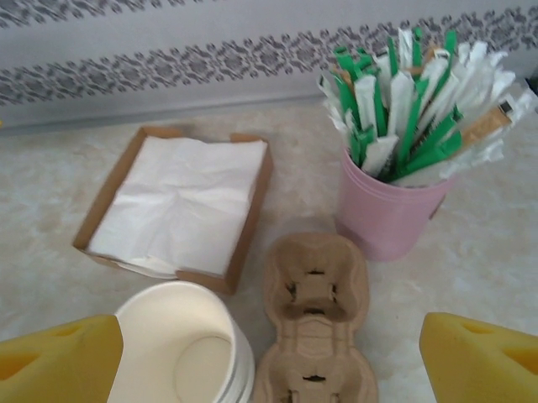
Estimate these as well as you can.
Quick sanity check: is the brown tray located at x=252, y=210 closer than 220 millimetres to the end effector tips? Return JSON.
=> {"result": false}
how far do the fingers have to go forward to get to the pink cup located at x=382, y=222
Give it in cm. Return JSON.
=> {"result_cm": 22.2}
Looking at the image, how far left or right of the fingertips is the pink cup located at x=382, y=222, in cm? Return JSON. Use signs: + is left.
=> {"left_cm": -11.5}
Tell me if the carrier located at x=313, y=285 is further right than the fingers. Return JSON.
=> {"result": true}
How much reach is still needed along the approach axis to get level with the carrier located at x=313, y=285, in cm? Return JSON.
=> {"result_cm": 22.3}
